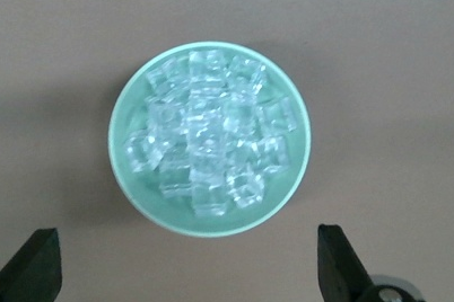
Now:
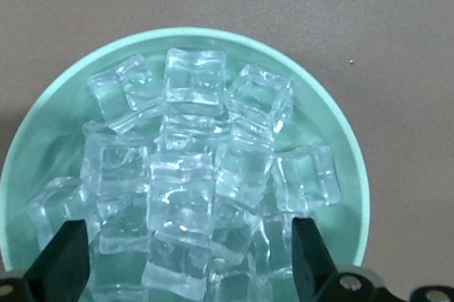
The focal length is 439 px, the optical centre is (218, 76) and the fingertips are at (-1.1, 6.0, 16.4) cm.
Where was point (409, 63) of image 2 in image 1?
[342, 39]
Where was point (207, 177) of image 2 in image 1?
[218, 122]
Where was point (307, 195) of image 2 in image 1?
[277, 127]
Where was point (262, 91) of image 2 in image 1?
[247, 69]
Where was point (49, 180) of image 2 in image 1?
[130, 132]
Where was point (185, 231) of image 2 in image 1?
[210, 152]
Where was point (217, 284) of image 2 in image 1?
[232, 181]
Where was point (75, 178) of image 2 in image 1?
[144, 130]
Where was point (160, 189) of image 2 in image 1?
[194, 131]
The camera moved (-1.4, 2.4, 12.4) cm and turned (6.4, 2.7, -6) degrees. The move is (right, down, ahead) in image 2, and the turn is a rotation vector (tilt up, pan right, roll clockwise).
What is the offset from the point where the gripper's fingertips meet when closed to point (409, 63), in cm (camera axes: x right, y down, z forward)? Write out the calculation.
Match in image 1: (342, 39)
Lens distortion: small
With the camera's turn undone = (342, 39) rotated by (-6.4, -2.7, 6) degrees = (320, 100)
Disparity in x = 320 − 409 = -89 px
Pixels from centre = 320 − 218 = 102 px
Depth = (focal length × move right − pixels from centre × move ahead) / disparity = (439 × (-1.4) − 102 × 12.4) / (-89) = (-614.6 − 1264.8) / (-89) = -1879.4 / (-89) = 21.1 cm
Right of the camera = (x − centre x) × depth / focal length = (409 − 218) × 21.1 / 439 = 9.2 cm
Down from the camera = (y − centre y) × depth / focal length = (63 − 76) × 21.1 / 439 = -0.6 cm
Offset = (right, down, depth) − fingertips = (9.2, -0.6, 21.1) − (-1.1, 6.0, 16.4) = (10.3, -6.6, 4.7) cm
Would closing now pinch that exact spot? no
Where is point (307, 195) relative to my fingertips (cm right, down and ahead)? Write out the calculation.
Match in image 1: (277, 127)
Lens distortion: small
With the camera's turn undone = (277, 127) rotated by (-6.4, -2.7, 6) degrees = (249, 182)
Disparity in x = 249 − 307 = -58 px
Pixels from centre = 249 − 218 = 31 px
Depth = (focal length × move right − pixels from centre × move ahead) / disparity = (439 × (-1.4) − 31 × 12.4) / (-58) = (-614.6 − 384.4) / (-58) = -999 / (-58) = 17.2 cm
Right of the camera = (x − centre x) × depth / focal length = (307 − 218) × 17.2 / 439 = 3.5 cm
Down from the camera = (y − centre y) × depth / focal length = (195 − 76) × 17.2 / 439 = 4.7 cm
Offset = (right, down, depth) − fingertips = (3.5, 4.7, 17.2) − (-1.1, 6.0, 16.4) = (4.6, -1.3, 0.8) cm
Would closing now pinch that exact spot? maybe
